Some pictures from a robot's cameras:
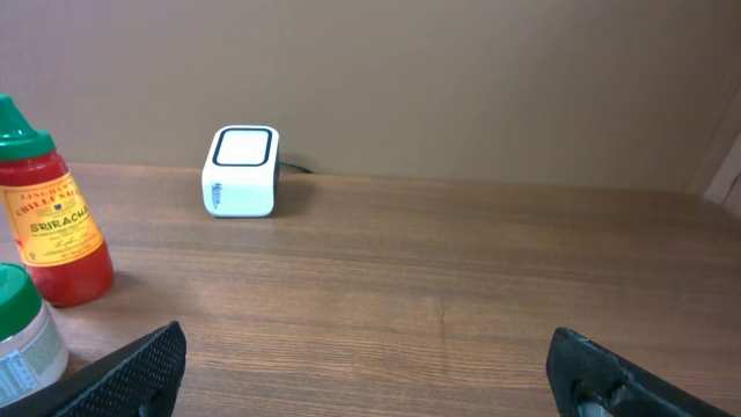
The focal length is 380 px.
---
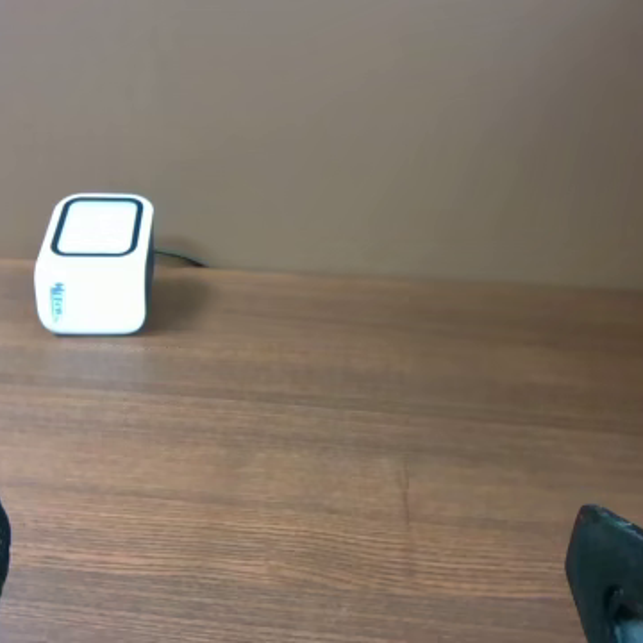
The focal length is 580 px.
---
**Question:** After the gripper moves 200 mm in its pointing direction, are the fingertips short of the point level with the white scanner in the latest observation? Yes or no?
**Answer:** yes

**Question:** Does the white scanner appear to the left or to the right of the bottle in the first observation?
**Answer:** right

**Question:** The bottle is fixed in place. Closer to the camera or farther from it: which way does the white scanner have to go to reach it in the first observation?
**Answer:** closer

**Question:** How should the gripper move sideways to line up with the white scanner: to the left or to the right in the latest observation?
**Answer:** left

